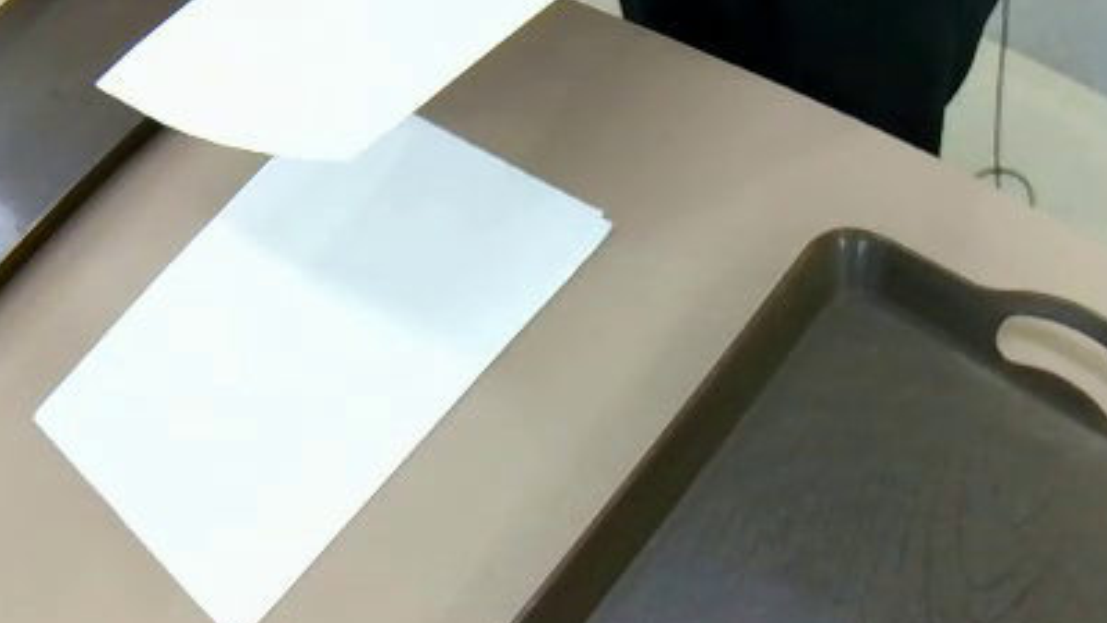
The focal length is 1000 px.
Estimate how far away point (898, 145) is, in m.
0.54
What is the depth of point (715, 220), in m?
0.53
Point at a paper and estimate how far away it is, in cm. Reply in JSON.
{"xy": [350, 294], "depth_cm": 54.7}
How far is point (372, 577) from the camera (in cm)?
46.8
